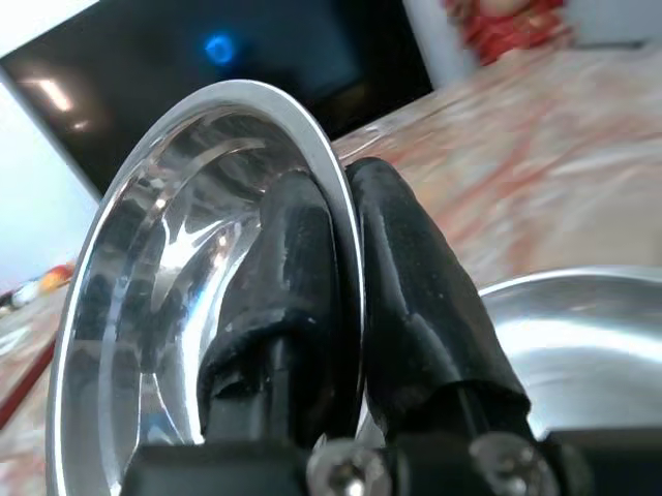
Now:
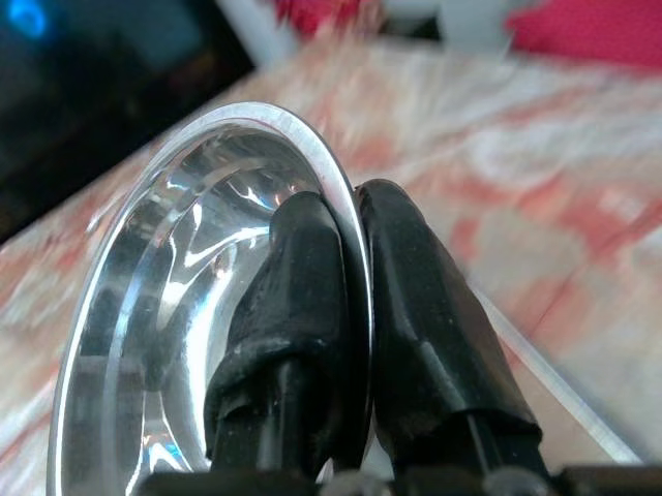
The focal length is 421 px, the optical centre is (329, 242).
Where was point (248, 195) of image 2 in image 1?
moved
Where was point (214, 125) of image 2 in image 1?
moved
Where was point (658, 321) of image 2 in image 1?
out of view
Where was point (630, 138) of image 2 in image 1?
out of view
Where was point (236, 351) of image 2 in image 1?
on the gripper
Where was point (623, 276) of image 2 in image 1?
out of view
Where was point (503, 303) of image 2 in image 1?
out of view
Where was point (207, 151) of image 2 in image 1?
moved
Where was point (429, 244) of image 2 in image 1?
on the gripper
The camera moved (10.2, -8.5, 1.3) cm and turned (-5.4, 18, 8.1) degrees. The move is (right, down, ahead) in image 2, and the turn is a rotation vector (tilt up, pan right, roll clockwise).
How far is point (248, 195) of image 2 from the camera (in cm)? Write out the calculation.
In image 1: it moved, so can't triangulate
Estimated depth ≈ 15.7 cm
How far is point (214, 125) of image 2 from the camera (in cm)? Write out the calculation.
In image 1: it moved, so can't triangulate
Estimated depth ≈ 14.0 cm
